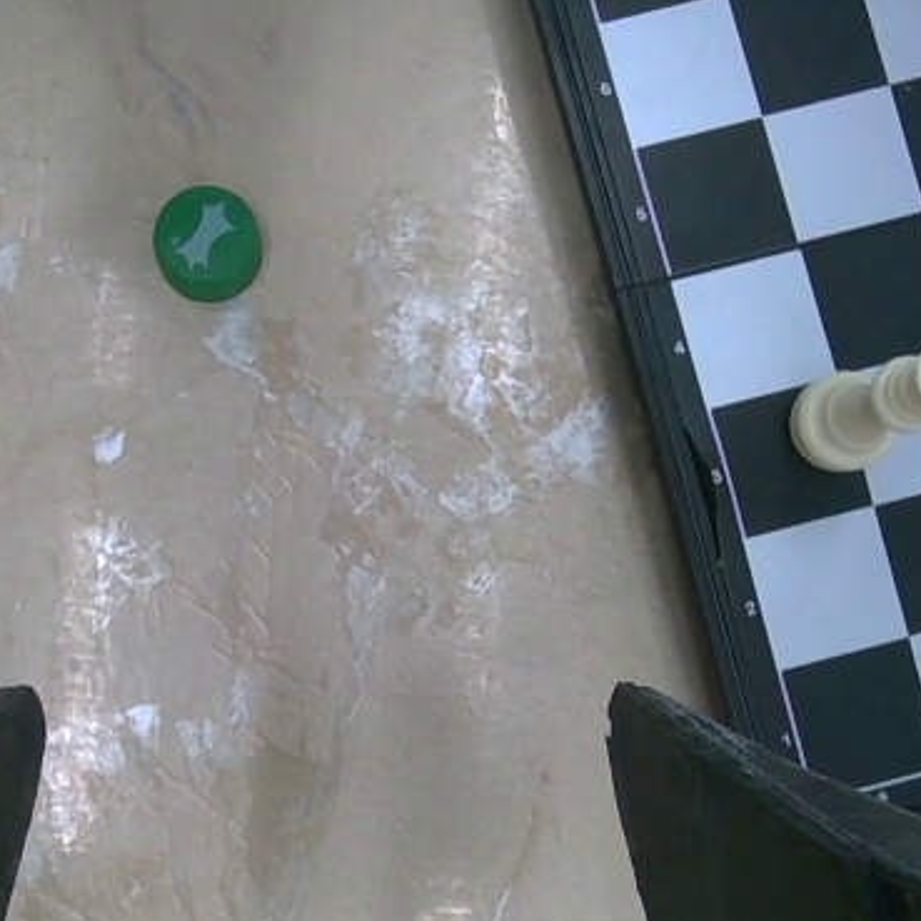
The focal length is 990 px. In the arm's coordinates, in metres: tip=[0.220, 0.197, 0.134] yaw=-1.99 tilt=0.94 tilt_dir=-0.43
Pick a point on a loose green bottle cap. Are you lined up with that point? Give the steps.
Loose green bottle cap: pixel (208, 240)
Spot straight below the gripper: (318, 683)
Gap right in the picture ≈ -0.030 m
Gap up in the picture ≈ 0.120 m
Picture right, in the arm's axes = (cos(yaw), sin(yaw)) = (cos(-1.99), sin(-1.99)) = (-0.407, -0.913)
Picture up, in the arm's axes = (-sin(yaw), cos(yaw)) = (0.913, -0.407)
Move = gap right × picture right + gap up × picture up = -0.030 × (-0.407, -0.913) + 0.120 × (0.913, -0.407) = (0.122, -0.021) m
Target = tip + move = (0.220, 0.197) + (0.122, -0.021) = (0.342, 0.176) m
Length of the move = √(0.122² + (-0.021)²) = 0.124 m
Lined up (within 0.02 m)? 0.124 ≥ 0.02, so no
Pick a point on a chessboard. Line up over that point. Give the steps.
Chessboard: pixel (862, 303)
Spot straight below the gripper: (318, 683)
Gap right in the picture ≈ 0.143 m
Gap up in the picture ≈ 0.101 m
Picture right, in the arm's axes = (cos(yaw), sin(yaw)) = (cos(-1.99), sin(-1.99)) = (-0.407, -0.913)
Picture up, in the arm's axes = (-sin(yaw), cos(yaw)) = (0.913, -0.407)
Move = gap right × picture right + gap up × picture up = 0.143 × (-0.407, -0.913) + 0.101 × (0.913, -0.407) = (0.034, -0.172) m
Target = tip + move = (0.220, 0.197) + (0.034, -0.172) = (0.254, 0.025) m
Length of the move = √(0.034² + (-0.172)²) = 0.175 m
Already lined up (within 0.02 m)? 0.175 ≥ 0.02, so no
